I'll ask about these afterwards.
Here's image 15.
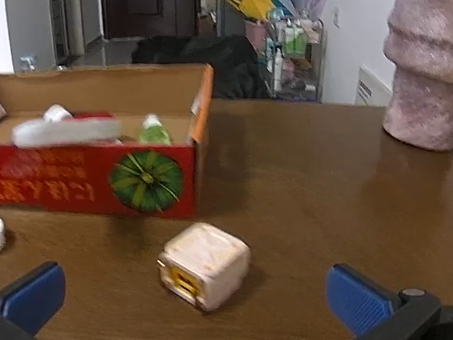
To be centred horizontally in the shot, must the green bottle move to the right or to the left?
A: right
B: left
A: right
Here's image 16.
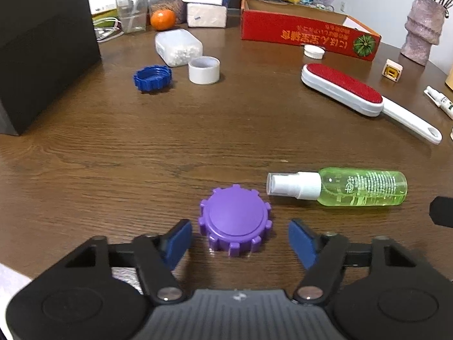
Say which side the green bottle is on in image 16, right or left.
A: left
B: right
B: right
